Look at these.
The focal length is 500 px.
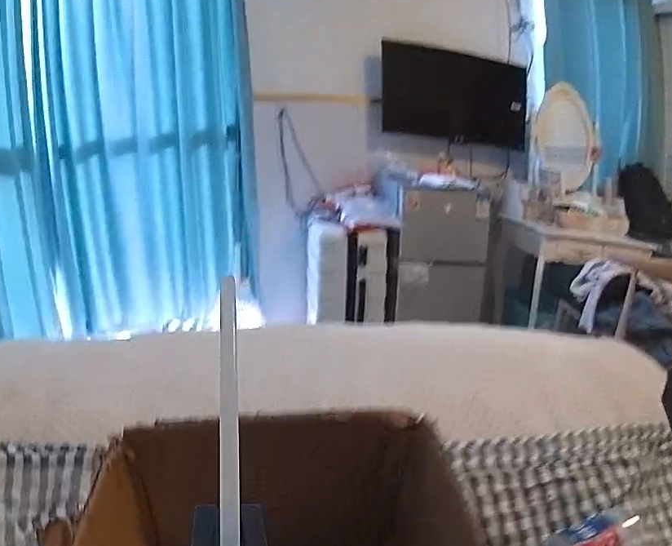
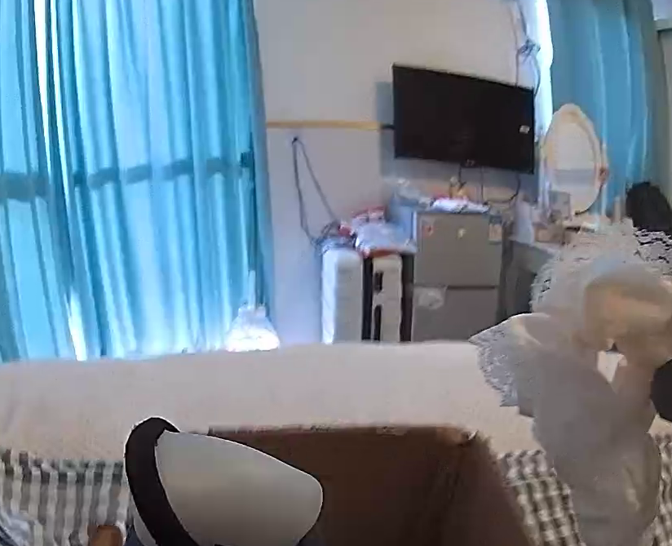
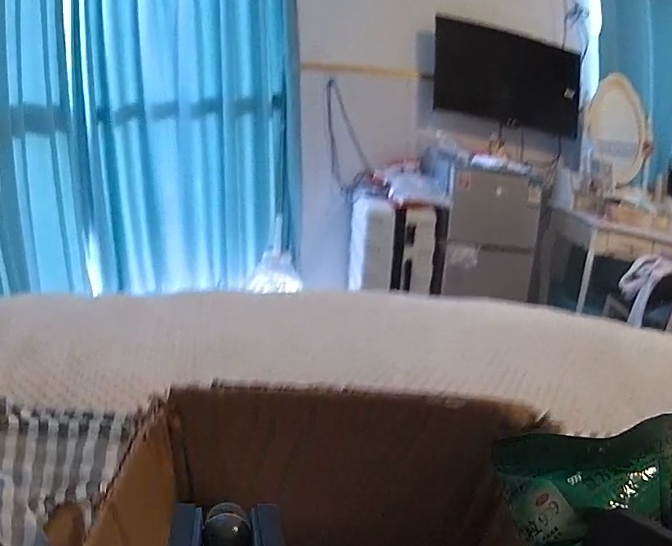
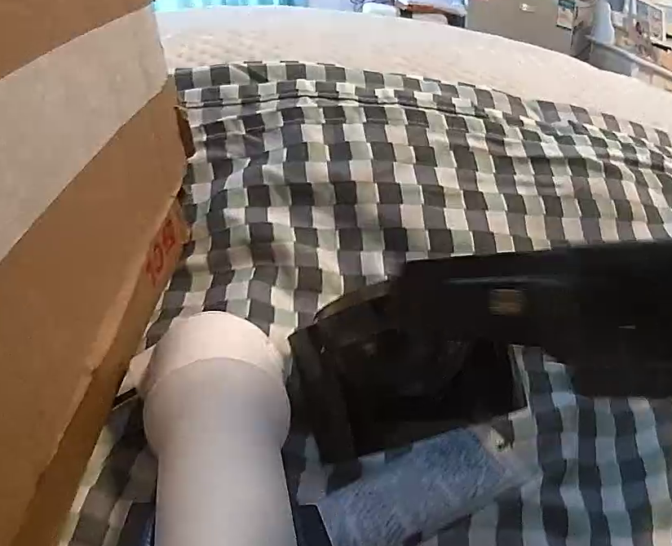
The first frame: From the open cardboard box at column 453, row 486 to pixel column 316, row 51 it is 6.8 ft.
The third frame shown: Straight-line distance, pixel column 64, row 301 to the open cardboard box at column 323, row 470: 1.4 ft.
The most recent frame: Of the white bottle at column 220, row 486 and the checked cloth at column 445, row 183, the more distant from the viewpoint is the checked cloth.
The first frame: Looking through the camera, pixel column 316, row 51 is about 6.6 ft away.
